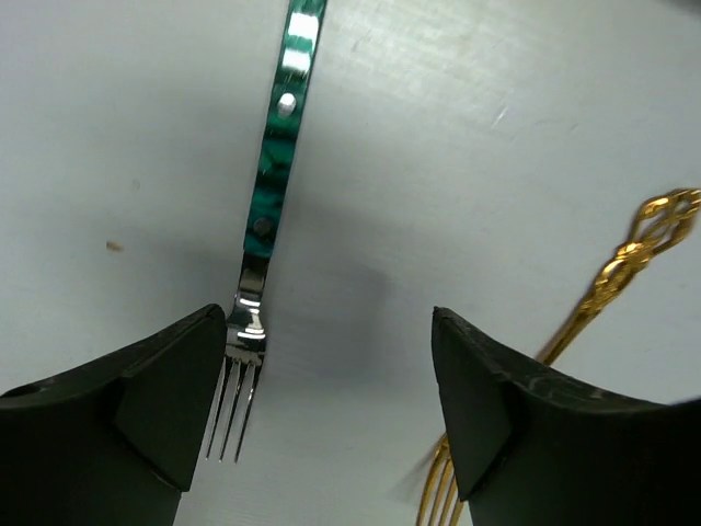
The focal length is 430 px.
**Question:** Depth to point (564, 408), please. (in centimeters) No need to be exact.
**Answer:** Looks like 6 cm.

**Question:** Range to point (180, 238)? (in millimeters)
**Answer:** 180 mm from the camera.

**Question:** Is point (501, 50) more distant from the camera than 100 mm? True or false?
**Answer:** true

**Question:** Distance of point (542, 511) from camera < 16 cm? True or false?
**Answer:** true

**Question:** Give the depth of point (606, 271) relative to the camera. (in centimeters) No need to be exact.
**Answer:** Somewhere near 19 cm.

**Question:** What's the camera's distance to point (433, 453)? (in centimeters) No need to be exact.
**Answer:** It's about 23 cm away.

